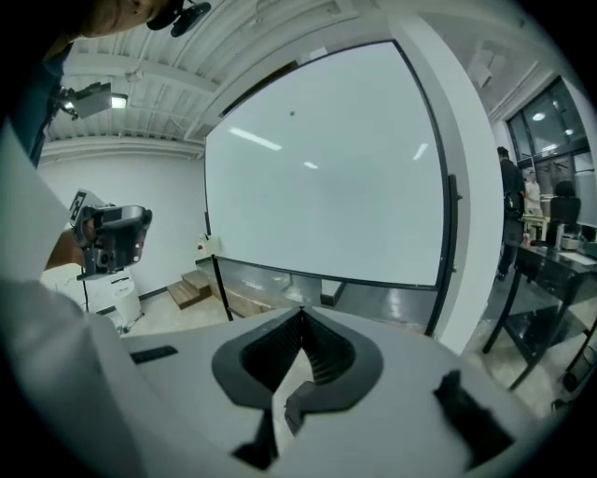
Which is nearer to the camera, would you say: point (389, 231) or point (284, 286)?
Point (389, 231)

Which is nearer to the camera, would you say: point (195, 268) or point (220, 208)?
Point (220, 208)

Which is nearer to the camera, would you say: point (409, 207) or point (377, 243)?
Point (409, 207)

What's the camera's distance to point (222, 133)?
62.4 cm

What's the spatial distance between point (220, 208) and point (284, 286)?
107.2 cm

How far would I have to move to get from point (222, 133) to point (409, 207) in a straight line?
94.2 cm

